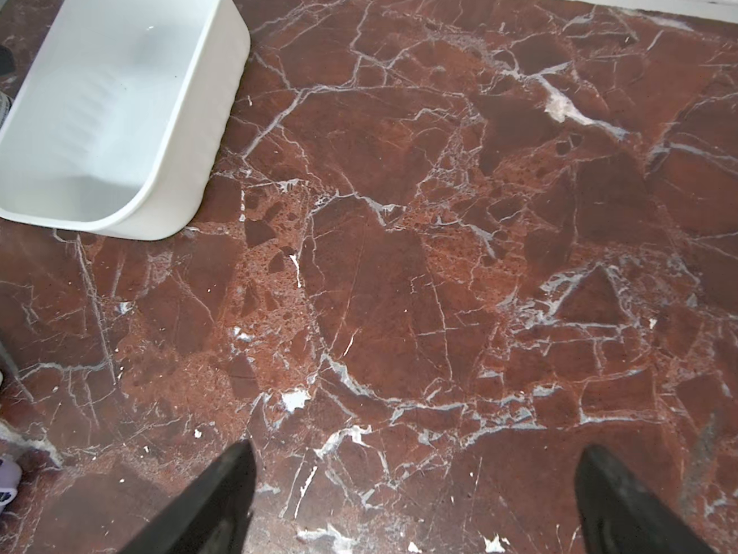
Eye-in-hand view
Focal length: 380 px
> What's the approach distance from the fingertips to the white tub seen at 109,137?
32.3 centimeters
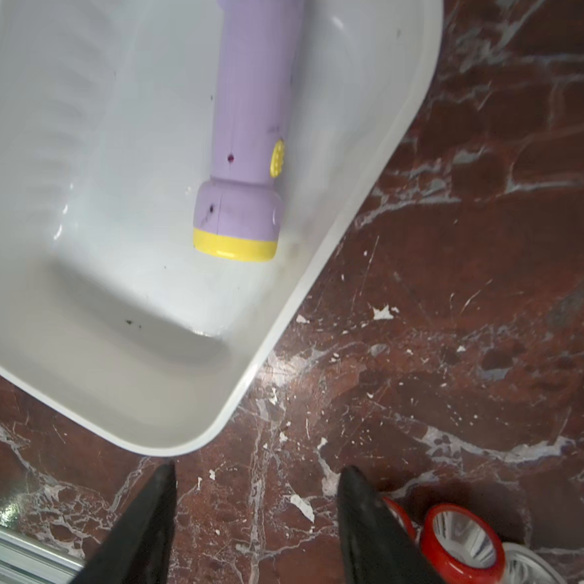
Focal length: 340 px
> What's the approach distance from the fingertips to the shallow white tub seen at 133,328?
13.6 centimeters
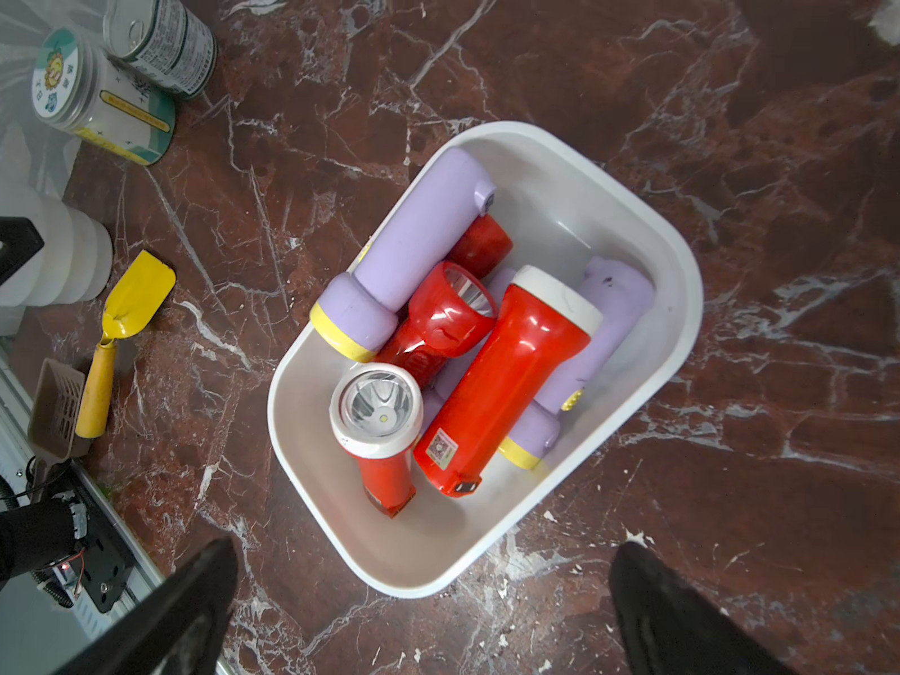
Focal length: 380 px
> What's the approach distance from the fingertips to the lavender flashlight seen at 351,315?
12.9 centimeters
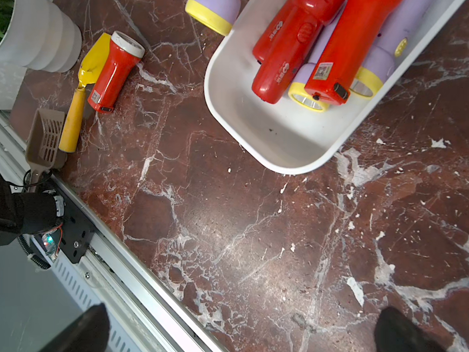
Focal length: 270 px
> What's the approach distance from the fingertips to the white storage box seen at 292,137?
23.6 centimeters
